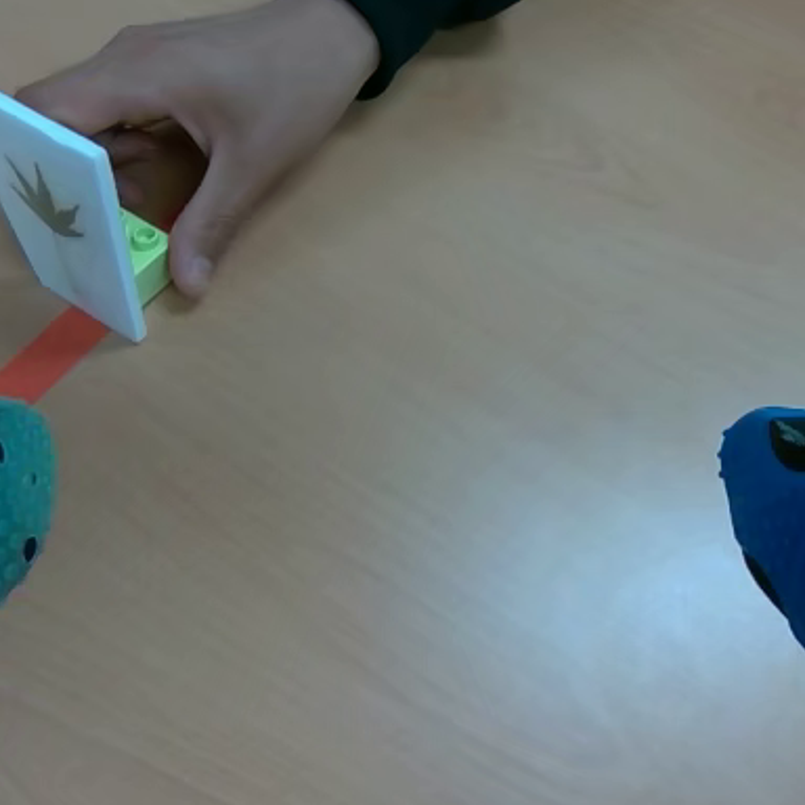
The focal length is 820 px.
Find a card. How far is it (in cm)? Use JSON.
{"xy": [49, 175], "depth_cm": 26.1}
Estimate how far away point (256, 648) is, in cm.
27.7
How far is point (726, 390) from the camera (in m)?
0.35
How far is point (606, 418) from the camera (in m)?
0.34
